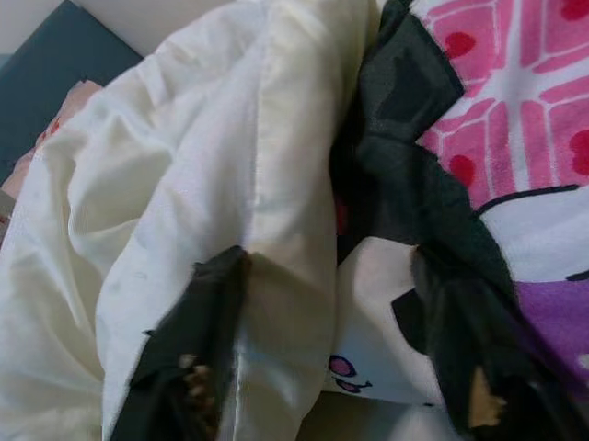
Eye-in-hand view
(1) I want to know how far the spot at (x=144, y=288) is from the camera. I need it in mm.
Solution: The camera is 125 mm from the spot at (x=144, y=288).
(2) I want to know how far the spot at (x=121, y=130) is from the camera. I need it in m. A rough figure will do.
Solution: The camera is 0.19 m from the spot at (x=121, y=130).
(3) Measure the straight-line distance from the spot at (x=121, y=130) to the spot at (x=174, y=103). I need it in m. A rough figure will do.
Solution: Approximately 0.03 m.
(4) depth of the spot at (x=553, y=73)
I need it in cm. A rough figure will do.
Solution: It's about 9 cm away.
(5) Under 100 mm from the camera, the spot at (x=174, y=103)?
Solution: no
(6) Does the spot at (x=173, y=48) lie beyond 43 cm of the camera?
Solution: no
